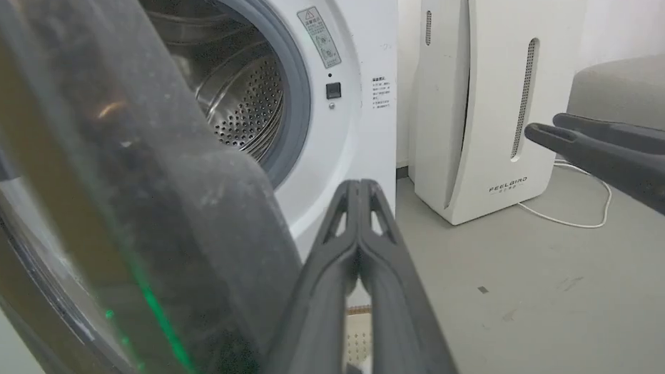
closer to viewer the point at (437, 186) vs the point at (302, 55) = point at (302, 55)
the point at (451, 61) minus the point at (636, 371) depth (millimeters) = 221
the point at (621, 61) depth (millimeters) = 1125
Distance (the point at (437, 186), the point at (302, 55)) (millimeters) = 634
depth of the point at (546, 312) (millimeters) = 688
